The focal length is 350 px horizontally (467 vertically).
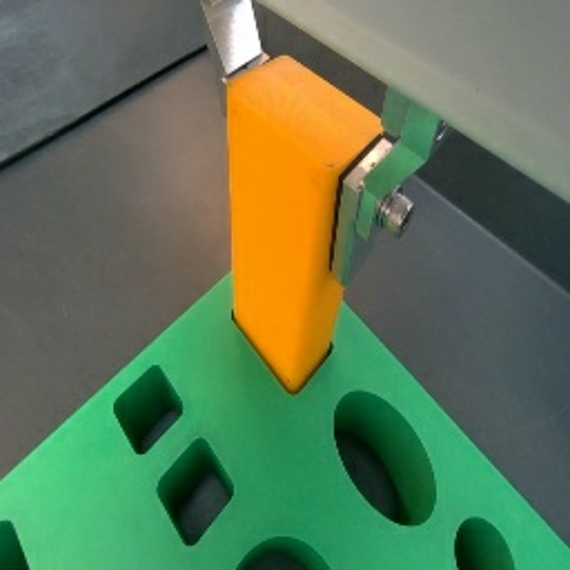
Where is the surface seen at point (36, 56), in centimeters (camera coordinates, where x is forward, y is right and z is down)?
(32.2, -22.6, -16.0)

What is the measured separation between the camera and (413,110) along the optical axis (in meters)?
0.095

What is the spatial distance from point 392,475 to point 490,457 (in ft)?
0.231

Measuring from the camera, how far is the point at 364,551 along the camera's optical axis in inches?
5.91

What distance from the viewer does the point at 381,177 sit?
0.103 metres

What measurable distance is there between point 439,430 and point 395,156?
0.121 meters

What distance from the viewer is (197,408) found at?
0.174m

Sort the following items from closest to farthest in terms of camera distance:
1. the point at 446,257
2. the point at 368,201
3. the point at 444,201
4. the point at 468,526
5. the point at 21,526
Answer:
the point at 368,201, the point at 21,526, the point at 468,526, the point at 446,257, the point at 444,201

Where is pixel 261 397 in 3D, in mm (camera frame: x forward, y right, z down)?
(179, -9, 43)

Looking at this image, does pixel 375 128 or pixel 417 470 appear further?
pixel 417 470

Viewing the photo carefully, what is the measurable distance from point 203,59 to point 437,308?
0.333 meters

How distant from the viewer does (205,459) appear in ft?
0.619

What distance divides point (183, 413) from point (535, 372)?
0.813 ft

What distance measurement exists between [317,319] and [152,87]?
0.325 m

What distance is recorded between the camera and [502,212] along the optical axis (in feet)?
0.988

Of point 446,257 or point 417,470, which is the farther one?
point 446,257

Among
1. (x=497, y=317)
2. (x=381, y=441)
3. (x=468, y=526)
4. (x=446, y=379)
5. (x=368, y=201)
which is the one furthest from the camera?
(x=497, y=317)

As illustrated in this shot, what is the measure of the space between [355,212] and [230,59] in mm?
63

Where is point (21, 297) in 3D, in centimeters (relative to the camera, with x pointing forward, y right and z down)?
(25.1, -18.8, 0.7)

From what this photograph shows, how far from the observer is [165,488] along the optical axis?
0.547 feet

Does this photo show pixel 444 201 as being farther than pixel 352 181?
Yes

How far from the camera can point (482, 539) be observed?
0.546 feet

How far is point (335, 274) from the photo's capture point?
131 millimetres
